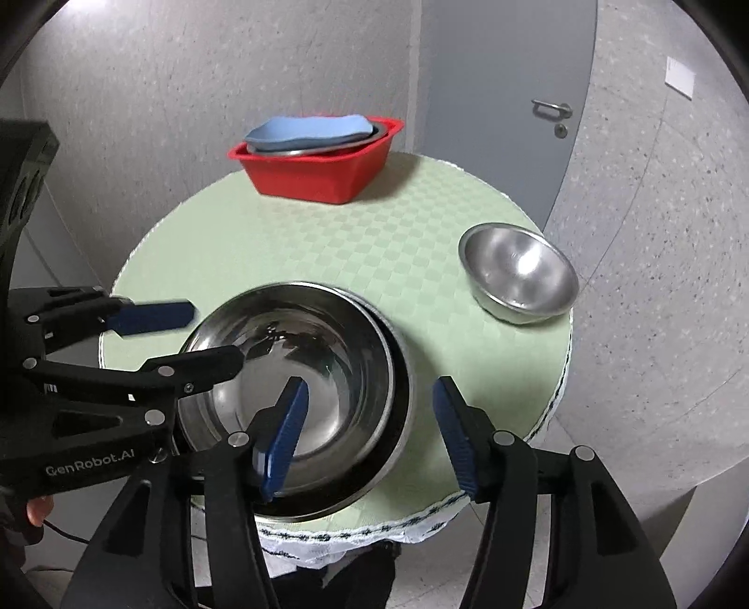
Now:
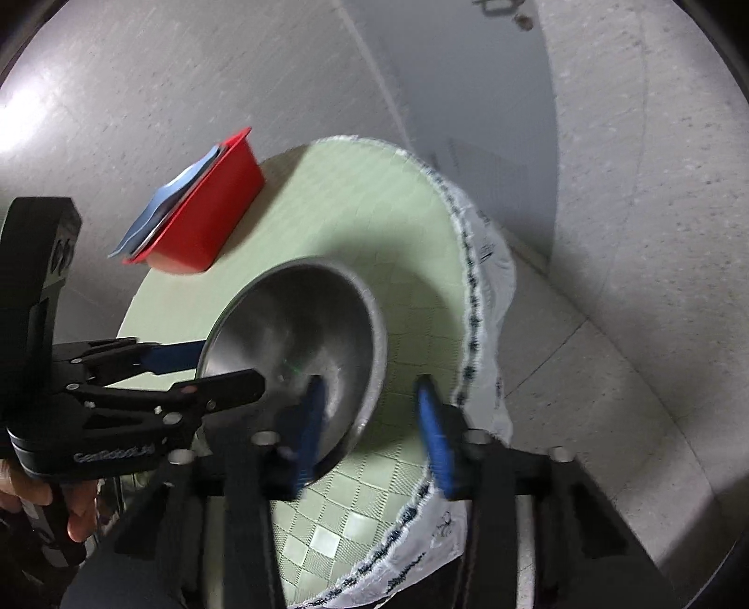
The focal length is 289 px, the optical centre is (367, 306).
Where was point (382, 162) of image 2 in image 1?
[495, 194]
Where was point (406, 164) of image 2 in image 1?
[512, 202]
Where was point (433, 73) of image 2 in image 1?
[462, 138]
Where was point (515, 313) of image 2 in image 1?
hidden
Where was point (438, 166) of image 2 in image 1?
hidden
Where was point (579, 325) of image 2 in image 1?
hidden
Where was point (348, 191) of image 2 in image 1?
[479, 202]
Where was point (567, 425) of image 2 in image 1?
hidden
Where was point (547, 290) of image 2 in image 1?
hidden
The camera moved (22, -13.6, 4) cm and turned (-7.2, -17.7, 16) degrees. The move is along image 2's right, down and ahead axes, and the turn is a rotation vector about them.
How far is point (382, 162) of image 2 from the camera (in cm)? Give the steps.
Same point in image 1: (495, 194)
Lens distortion: too large to triangulate
Estimated depth ~ 24.5 cm
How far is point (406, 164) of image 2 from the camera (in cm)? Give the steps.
Same point in image 1: (512, 202)
Lens distortion: too large to triangulate
Estimated depth ~ 22.6 cm
